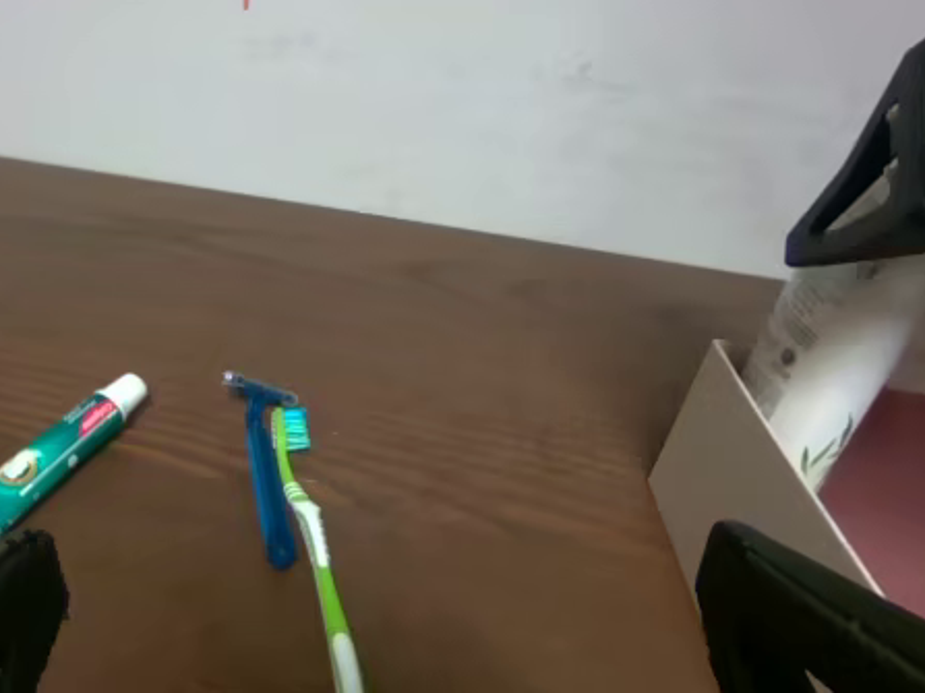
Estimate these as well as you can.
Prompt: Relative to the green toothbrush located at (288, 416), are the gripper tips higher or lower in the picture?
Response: Lower

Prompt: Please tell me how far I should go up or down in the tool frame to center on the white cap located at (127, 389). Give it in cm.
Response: Down: 11.2 centimetres

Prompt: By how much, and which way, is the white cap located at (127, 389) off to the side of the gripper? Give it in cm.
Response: Left: 12.3 centimetres

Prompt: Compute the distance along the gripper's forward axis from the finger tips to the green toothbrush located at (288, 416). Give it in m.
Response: About 0.229 metres

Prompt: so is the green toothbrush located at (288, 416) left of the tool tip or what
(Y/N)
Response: Y

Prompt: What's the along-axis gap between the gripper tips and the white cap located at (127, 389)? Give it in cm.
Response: About 22.5 centimetres

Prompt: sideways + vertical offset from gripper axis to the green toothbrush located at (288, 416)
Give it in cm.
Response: Left: 4.0 centimetres; down: 13.1 centimetres

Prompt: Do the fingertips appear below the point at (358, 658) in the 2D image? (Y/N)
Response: N

